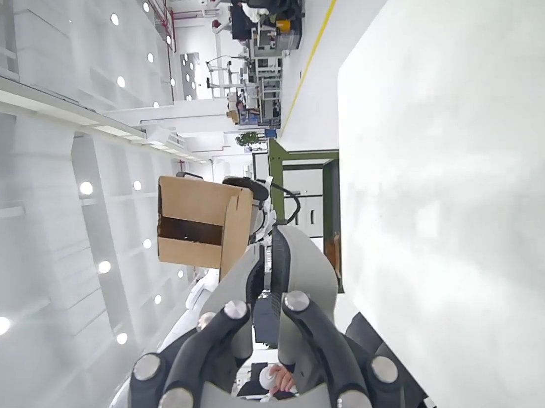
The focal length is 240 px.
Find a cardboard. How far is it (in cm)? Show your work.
Pixel: (203, 218)
Edge pixels: (158, 219), (248, 236)
Apparent size = sqrt((248 - 158)**2 + (236 - 219)**2) = 92 px
True size ~ 8.7 cm
Depth = focal length * true size / apparent size = 240 * 8.7 / 92 = 22.7 cm
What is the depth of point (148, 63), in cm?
505.4
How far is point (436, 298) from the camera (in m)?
0.31
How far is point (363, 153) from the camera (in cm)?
48.7
